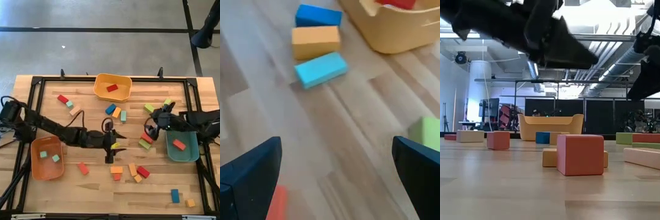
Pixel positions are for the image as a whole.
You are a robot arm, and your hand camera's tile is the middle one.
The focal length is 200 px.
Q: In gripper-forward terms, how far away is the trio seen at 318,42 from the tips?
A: Roughly 16.5 cm.
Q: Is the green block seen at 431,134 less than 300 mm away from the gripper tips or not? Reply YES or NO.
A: YES
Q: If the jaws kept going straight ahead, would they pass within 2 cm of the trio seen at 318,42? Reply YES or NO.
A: NO
